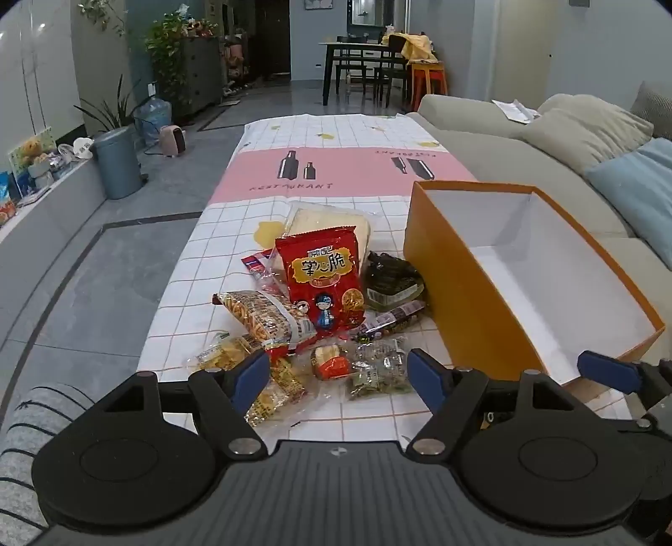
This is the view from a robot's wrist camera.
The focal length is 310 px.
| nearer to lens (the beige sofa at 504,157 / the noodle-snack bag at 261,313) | noodle-snack bag |
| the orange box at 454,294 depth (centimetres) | 30 |
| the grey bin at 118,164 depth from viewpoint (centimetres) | 140 |
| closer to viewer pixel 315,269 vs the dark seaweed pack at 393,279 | pixel 315,269 |
